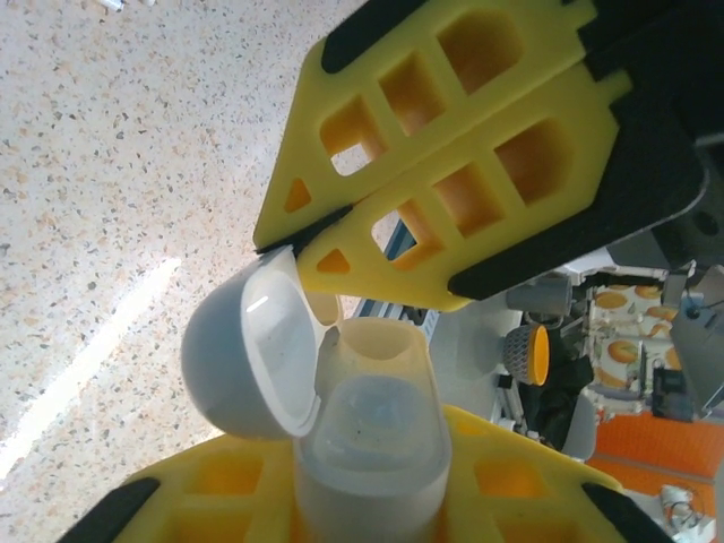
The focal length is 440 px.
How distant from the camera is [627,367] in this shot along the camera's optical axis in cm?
374.2

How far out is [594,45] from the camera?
0.060 meters

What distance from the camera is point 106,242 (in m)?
0.202

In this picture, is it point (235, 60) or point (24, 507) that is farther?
point (235, 60)

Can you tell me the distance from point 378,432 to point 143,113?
0.694ft

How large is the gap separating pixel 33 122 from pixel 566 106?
0.653ft

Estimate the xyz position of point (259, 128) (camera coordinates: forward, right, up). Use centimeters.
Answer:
(28.2, -6.6, 9.1)

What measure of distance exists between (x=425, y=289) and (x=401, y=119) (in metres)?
0.032

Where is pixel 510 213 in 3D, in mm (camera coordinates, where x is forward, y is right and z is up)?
(68, 23, 9)

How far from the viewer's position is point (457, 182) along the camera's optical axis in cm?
7.5

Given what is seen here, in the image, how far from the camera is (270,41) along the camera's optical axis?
0.287 meters

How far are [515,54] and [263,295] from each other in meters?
0.051

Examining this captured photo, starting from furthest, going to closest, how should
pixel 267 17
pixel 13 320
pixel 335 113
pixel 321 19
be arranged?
pixel 321 19, pixel 267 17, pixel 13 320, pixel 335 113

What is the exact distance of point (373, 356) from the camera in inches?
3.57

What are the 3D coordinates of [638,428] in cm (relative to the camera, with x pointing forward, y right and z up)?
(282.2, 179.2, -101.9)

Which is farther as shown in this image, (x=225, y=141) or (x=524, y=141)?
(x=225, y=141)

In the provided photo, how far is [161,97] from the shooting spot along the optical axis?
0.728ft

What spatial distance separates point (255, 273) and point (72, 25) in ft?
0.639

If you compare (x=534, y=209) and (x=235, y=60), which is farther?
(x=235, y=60)

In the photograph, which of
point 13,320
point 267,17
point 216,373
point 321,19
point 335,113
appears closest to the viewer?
point 216,373

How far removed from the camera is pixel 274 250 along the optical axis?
0.079 meters

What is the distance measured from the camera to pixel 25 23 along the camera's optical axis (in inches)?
6.73
